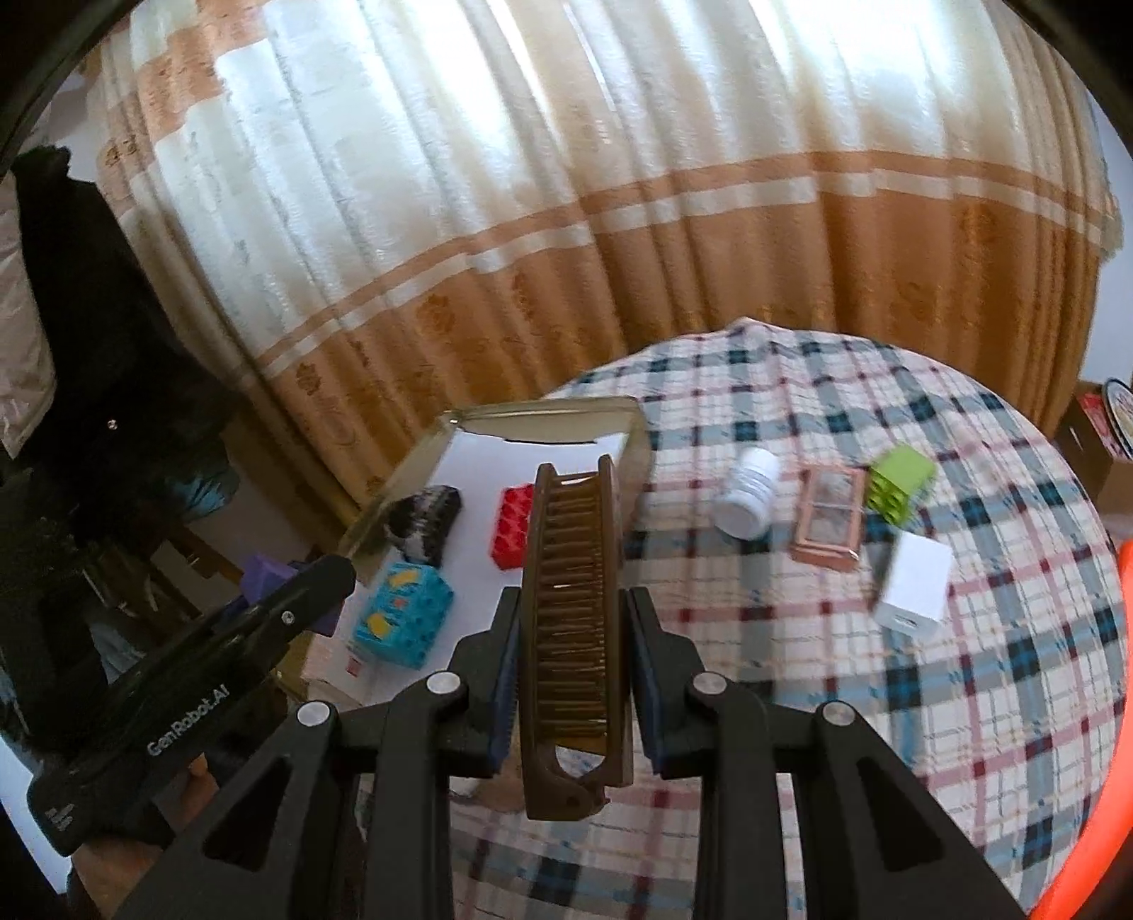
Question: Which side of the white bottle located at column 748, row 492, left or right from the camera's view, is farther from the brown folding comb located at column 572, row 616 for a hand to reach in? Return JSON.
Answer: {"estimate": "right"}

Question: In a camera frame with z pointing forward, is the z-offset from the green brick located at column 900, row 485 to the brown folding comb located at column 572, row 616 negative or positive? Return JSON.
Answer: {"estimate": "negative"}

